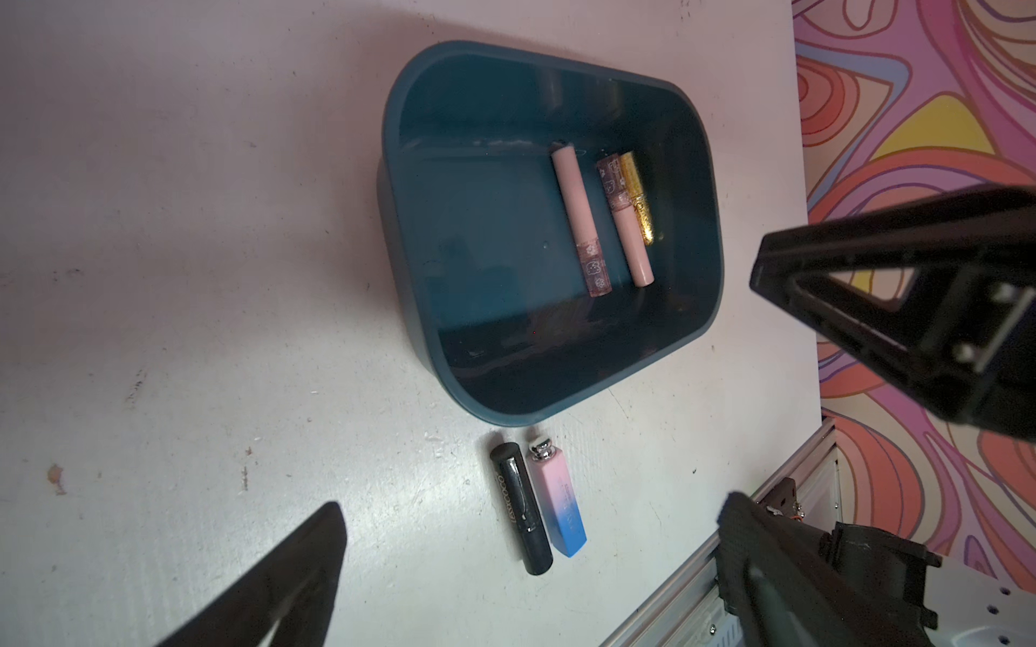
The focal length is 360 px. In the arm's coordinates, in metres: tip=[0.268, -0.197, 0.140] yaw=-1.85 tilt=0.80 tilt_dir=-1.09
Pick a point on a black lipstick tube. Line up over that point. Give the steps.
Black lipstick tube: at (512, 477)
Spot straight below the gripper: (382, 428)
Error right in the picture ≈ 0.074 m
Error up in the picture ≈ -0.036 m
Picture right, in the arm's axes = (cos(yaw), sin(yaw)) = (cos(-1.85), sin(-1.85)) = (-0.276, -0.961)
Picture up, in the arm's axes = (-sin(yaw), cos(yaw)) = (0.961, -0.276)
Move = error right × picture right + error up × picture up = 0.074 × (-0.276, -0.961) + (-0.036) × (0.961, -0.276) = (-0.055, -0.061) m
Goal = tip + move = (0.268, -0.197) + (-0.055, -0.061) = (0.213, -0.258) m
Length of the move = √((-0.055)² + (-0.061)²) = 0.082 m
Lined up before the move (within 0.02 m)? 0.082 ≥ 0.02, so no
